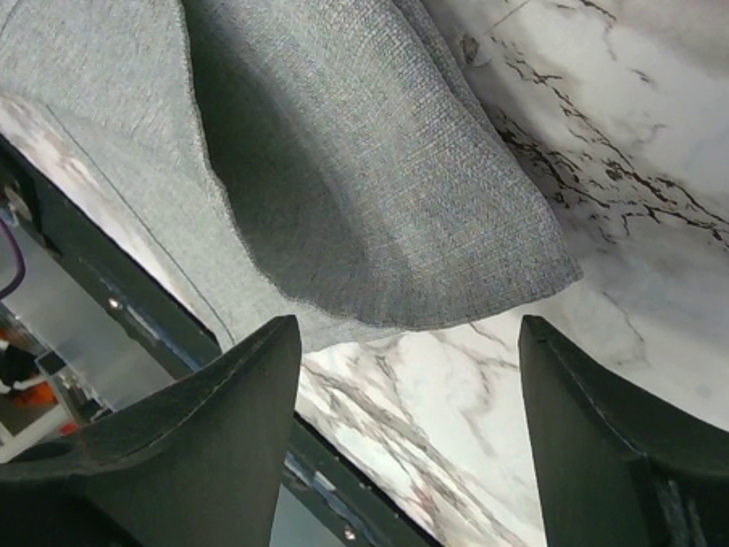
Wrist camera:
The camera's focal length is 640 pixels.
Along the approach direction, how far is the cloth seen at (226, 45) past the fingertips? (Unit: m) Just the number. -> 0.082
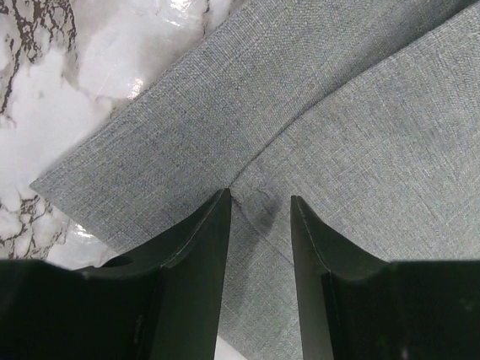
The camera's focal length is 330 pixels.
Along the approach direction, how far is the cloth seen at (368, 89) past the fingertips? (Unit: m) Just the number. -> 0.048
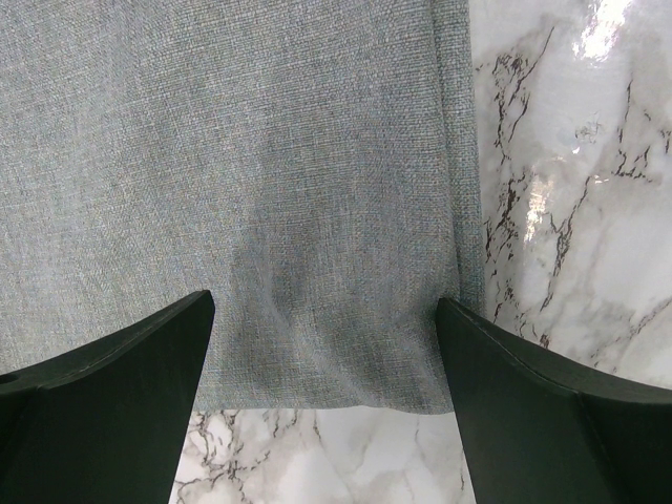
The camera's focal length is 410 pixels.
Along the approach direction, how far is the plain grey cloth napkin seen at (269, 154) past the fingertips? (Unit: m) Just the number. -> 0.037
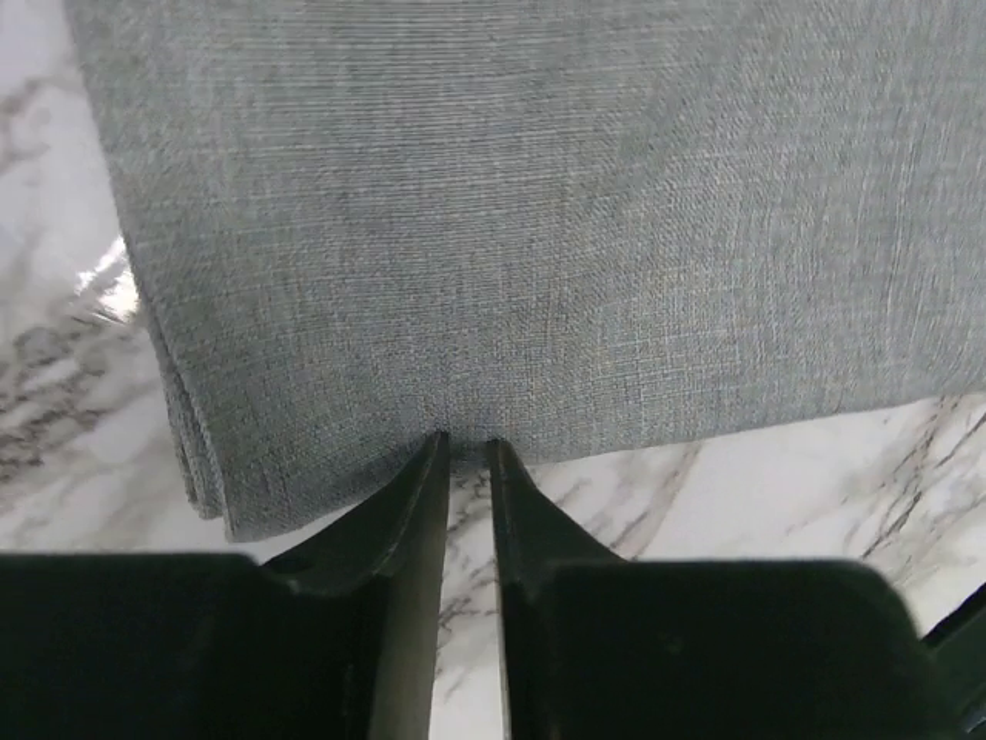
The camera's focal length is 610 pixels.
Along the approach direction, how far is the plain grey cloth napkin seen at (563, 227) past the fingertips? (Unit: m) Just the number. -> 0.031
